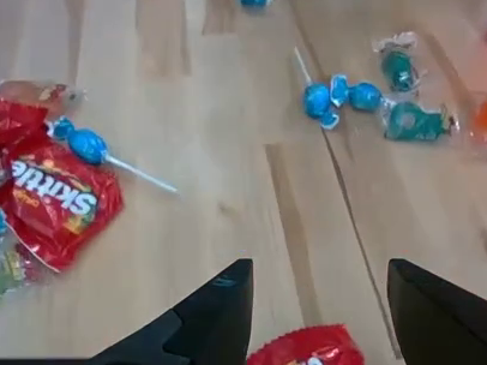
Q1. To separate the blue lollipop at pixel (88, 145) from the gripper, is it good advice to move the blue lollipop toward the camera image's right?
A1. no

Q2. Is the gripper's left side, from the camera's view, the side facing the blue lollipop?
A2. yes

Q3. If the gripper moves left in the camera's view, relative to the red candy packet at pixel (59, 197) is it heading away from it or toward it?
A3. toward it

